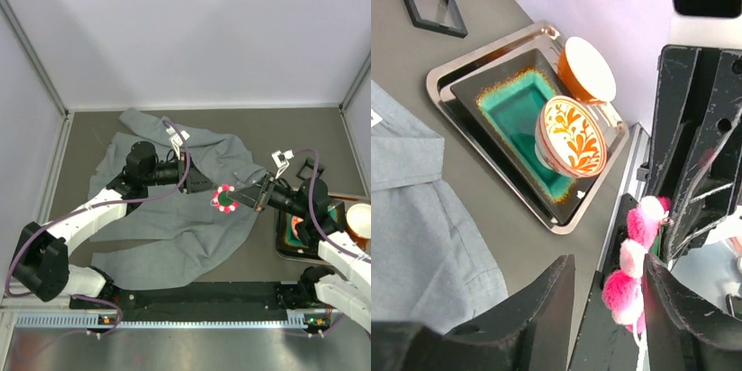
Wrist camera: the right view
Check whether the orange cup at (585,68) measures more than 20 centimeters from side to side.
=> Nope
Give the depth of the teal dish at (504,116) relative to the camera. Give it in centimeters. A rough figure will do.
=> ~46 centimeters
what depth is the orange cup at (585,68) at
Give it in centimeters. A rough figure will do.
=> ~58 centimeters
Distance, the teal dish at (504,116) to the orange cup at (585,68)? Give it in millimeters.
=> ~191 millimeters
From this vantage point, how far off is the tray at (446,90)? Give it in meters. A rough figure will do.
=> ~0.41 meters
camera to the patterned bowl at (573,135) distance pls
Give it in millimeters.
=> ~518 millimeters
